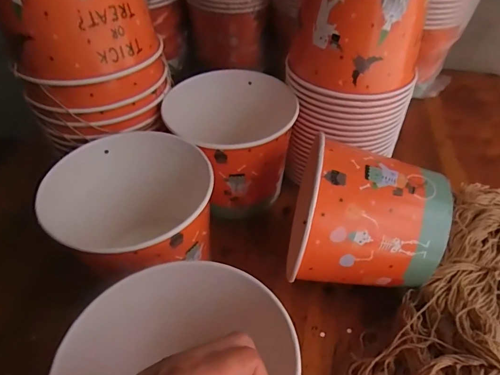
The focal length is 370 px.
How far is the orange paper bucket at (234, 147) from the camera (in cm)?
50.1
